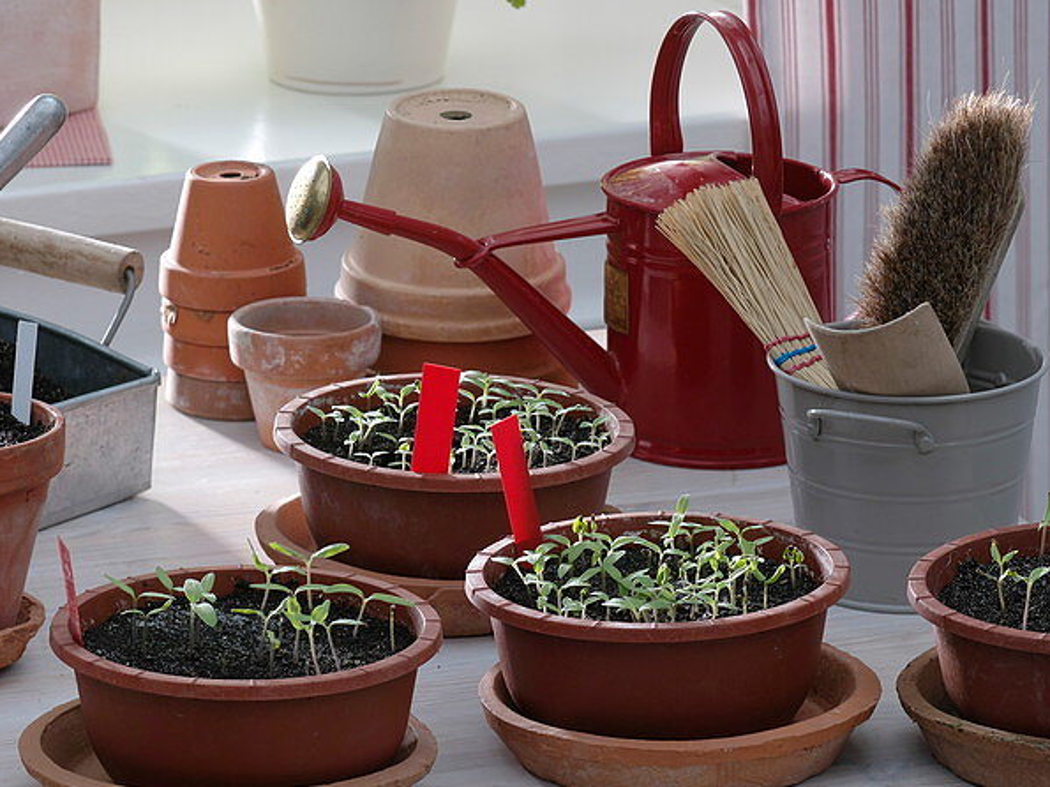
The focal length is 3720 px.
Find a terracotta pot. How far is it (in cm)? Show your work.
Position in the image: (242, 708)
Edges: (80, 704), (406, 708)
Size in the image = √((406 - 80)² + (708 - 704)²) = 326 px
True size ≈ 13.5 cm
Depth = focal length · true size / size in the image = 3720 · 13.5 / 326 = 154.0 cm
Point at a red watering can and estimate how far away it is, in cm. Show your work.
Position in the image: (645, 274)
Edges: (295, 186), (832, 314)
Size in the image = √((832 - 295)² + (314 - 186)²) = 552 px
True size ≈ 29.7 cm
Depth = focal length · true size / size in the image = 3720 · 29.7 / 552 = 200.2 cm
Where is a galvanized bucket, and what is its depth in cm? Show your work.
Position in the image: (911, 461)
Edges: (805, 528), (1047, 367)
Size in the image = √((1047 - 805)² + (528 - 367)²) = 291 px
True size ≈ 14.0 cm
Depth = focal length · true size / size in the image = 3720 · 14.0 / 291 = 179.0 cm
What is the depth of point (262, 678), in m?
1.55
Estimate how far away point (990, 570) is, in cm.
165.5
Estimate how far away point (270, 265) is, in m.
2.10
